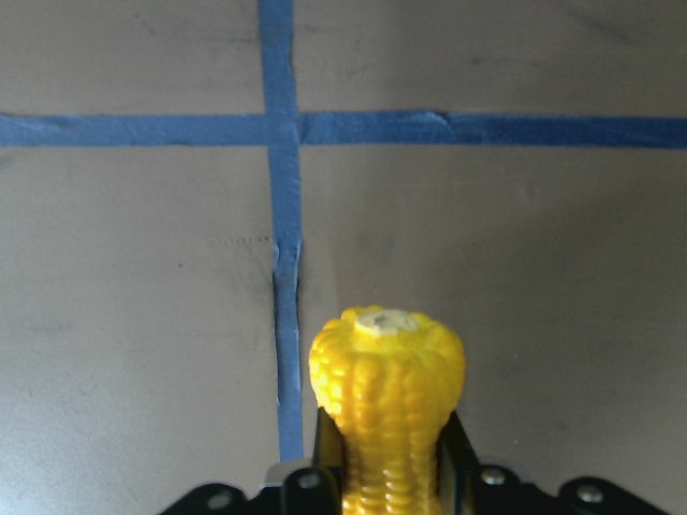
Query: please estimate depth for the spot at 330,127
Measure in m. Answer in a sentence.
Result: From where the picture was taken, the spot at 330,127 is about 0.159 m away.
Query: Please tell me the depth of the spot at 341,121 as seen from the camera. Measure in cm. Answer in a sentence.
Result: In this image, the depth of the spot at 341,121 is roughly 15.8 cm.
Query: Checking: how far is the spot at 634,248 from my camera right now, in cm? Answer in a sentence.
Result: From the lens, the spot at 634,248 is about 17.6 cm away.
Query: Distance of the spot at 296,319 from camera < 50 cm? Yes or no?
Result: yes
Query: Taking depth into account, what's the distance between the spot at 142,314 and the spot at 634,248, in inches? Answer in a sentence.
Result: A straight line from the spot at 142,314 to the spot at 634,248 would be 7.1 in long.
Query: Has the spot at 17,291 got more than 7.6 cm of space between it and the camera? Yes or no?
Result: yes
